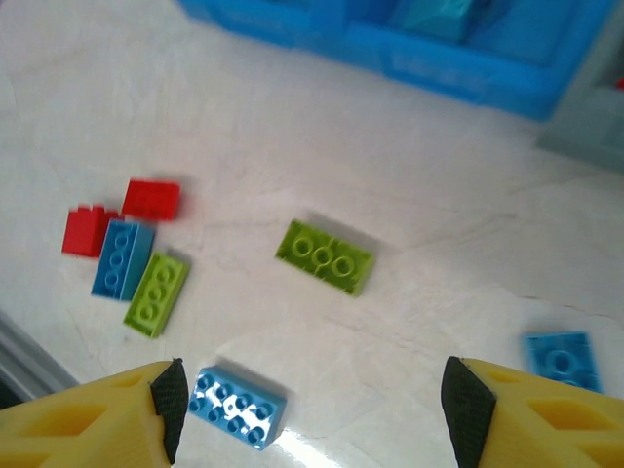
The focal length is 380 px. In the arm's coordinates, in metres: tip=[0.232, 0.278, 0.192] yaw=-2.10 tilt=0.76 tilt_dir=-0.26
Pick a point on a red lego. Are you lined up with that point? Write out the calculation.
Red lego: pixel (88, 223)
Going straight down, the gripper lands at: (377, 352)
Error right in the picture: about -0.228 m
Error up in the picture: about 0.103 m
Picture right, in the arm's axes = (cos(yaw), sin(yaw)) = (cos(-2.10), sin(-2.10)) = (-0.505, -0.863)
Picture up, in the arm's axes = (-sin(yaw), cos(yaw)) = (0.863, -0.505)
Move = error right * picture right + error up * picture up = -0.228 * (-0.505, -0.863) + 0.103 * (0.863, -0.505) = (0.204, 0.145) m
Goal = tip + move = (0.232, 0.278) + (0.204, 0.145) = (0.436, 0.423) m
Distance to move = sqrt(0.204^2 + 0.145^2) = 0.250 m
Lined up (within 0.02 m)? 0.250 >= 0.02, so no
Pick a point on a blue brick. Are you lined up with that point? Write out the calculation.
Blue brick: pixel (124, 257)
Going straight down, the gripper lands at: (377, 352)
Error right in the picture: about -0.198 m
Error up in the picture: about 0.074 m
Picture right, in the arm's axes = (cos(yaw), sin(yaw)) = (cos(-2.10), sin(-2.10)) = (-0.505, -0.863)
Picture up, in the arm's axes = (-sin(yaw), cos(yaw)) = (0.863, -0.505)
Move = error right * picture right + error up * picture up = -0.198 * (-0.505, -0.863) + 0.074 * (0.863, -0.505) = (0.164, 0.134) m
Goal = tip + move = (0.232, 0.278) + (0.164, 0.134) = (0.396, 0.412) m
Distance to move = sqrt(0.164^2 + 0.134^2) = 0.212 m
Lined up (within 0.02 m)? 0.212 >= 0.02, so no
